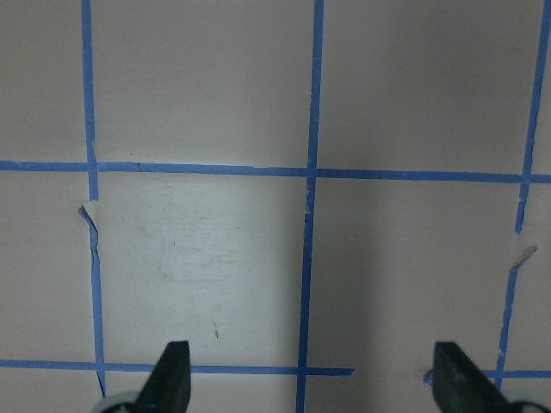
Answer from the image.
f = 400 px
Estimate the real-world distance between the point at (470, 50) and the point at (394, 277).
About 10.3 inches.
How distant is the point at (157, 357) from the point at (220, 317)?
About 3.6 inches.
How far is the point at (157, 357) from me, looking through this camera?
About 18.8 inches.
